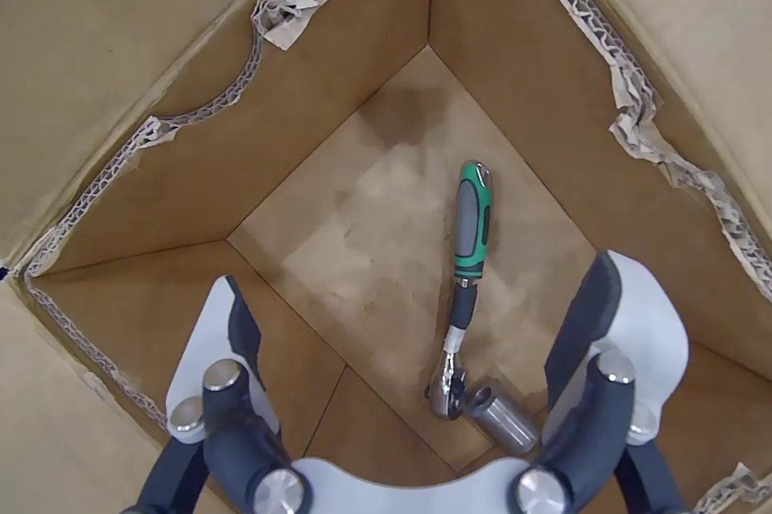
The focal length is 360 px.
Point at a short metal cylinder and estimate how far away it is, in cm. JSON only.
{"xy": [493, 410], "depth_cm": 27.2}
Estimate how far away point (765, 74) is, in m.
0.108
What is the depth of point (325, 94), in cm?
20.6
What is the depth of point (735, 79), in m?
0.111
